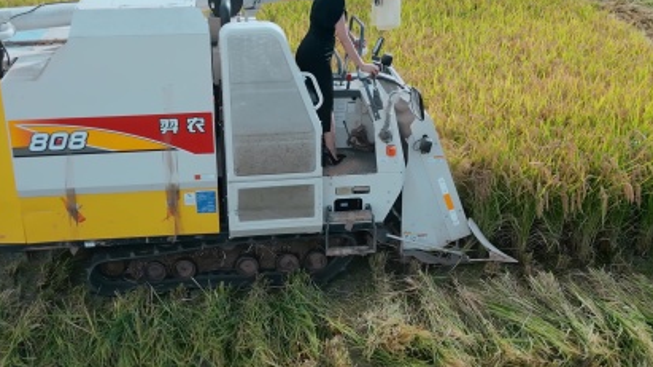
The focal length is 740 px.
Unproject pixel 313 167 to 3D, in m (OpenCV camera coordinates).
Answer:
(-0.09, -0.11, 5.10)

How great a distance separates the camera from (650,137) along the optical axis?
626 centimetres

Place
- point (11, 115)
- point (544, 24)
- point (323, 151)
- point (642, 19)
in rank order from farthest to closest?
1. point (642, 19)
2. point (544, 24)
3. point (323, 151)
4. point (11, 115)

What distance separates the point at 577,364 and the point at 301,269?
2.02 meters

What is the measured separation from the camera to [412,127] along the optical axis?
5573 millimetres

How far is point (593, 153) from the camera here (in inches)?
241

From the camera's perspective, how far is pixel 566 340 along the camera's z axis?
5072 mm

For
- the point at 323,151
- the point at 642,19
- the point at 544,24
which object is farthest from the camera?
the point at 642,19

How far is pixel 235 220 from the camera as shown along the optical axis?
5.09 m

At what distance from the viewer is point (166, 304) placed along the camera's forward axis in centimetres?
516

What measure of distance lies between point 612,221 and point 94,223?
4000 millimetres

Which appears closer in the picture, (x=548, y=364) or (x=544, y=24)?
(x=548, y=364)

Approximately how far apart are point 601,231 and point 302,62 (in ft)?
9.19

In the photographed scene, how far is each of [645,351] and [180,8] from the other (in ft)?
12.4

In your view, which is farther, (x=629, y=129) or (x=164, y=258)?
(x=629, y=129)

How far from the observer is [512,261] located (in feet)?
18.8

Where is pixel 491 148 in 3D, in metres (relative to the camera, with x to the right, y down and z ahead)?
(1.34, -0.29, 6.07)

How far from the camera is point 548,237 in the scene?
600cm

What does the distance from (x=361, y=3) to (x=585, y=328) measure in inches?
293

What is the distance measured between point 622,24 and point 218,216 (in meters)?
7.57

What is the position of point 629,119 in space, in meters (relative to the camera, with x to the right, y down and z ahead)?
(2.67, -0.56, 6.67)

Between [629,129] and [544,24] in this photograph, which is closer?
[629,129]

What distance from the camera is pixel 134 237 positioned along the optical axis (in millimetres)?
5014
